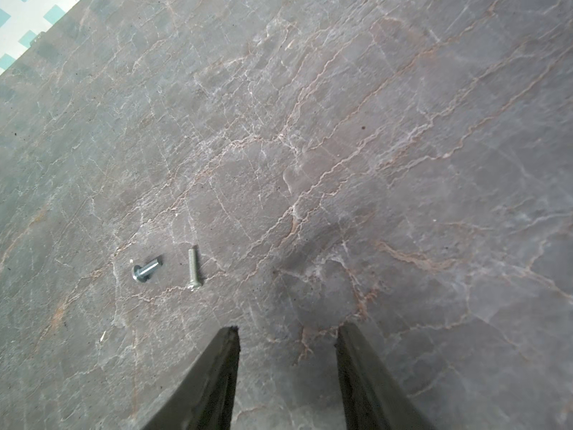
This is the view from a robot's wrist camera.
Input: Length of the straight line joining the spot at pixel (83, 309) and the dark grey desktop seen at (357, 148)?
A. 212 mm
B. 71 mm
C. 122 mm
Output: A
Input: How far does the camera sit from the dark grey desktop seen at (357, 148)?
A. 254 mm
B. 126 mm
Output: B
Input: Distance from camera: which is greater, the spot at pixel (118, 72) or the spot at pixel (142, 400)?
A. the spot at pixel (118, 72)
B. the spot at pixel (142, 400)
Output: A
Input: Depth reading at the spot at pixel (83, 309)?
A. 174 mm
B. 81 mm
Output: A
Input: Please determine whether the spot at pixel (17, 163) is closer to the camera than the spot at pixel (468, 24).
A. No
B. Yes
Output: A
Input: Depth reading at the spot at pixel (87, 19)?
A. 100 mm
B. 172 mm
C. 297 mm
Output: C
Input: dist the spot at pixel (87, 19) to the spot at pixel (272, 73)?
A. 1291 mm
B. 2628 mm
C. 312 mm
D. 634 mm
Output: C
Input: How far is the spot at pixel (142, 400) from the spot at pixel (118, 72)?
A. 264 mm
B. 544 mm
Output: A
